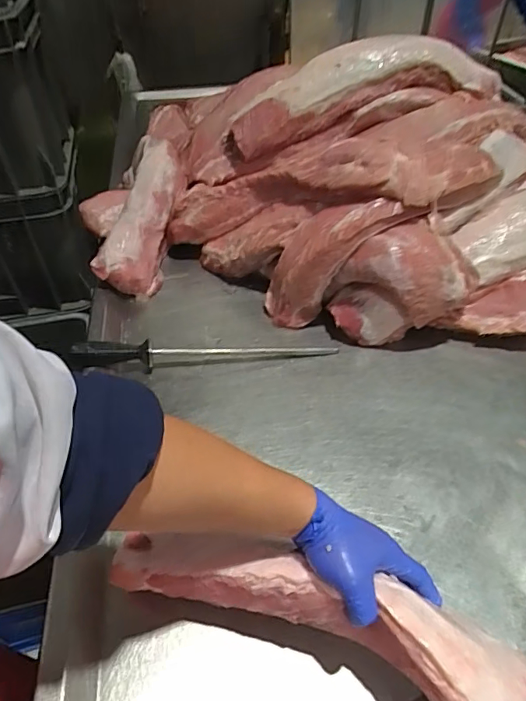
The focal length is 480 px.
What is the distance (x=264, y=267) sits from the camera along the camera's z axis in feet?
2.984

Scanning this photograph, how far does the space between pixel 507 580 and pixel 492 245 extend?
0.511 meters

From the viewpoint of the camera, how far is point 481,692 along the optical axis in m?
0.360

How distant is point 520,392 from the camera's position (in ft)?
2.360

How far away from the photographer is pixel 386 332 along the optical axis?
0.779 metres

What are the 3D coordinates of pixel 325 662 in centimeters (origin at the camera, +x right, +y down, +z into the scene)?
(6.1, 30.3, 46.1)

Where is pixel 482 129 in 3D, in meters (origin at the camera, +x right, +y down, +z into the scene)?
(0.401, -0.405, 0.870)

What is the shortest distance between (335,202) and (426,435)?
0.401 metres

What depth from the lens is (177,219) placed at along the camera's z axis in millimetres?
915

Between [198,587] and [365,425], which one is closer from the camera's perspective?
[198,587]

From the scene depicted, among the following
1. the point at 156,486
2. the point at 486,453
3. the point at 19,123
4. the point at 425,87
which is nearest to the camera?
the point at 156,486

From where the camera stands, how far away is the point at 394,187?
723 mm

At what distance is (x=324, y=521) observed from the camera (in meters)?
0.403

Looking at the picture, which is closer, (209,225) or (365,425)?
(365,425)

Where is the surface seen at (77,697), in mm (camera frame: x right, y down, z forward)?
(-166, 311, 426)

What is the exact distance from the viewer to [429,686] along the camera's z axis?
14.73 inches

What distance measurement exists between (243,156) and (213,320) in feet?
1.149

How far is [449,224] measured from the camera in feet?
2.561

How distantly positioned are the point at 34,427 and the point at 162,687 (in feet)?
1.040

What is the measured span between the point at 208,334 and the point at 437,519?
0.466 metres

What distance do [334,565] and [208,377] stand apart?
402 millimetres

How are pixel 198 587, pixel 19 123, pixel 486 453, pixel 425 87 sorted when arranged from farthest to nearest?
1. pixel 425 87
2. pixel 19 123
3. pixel 486 453
4. pixel 198 587

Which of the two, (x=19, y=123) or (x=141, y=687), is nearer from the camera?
(x=141, y=687)
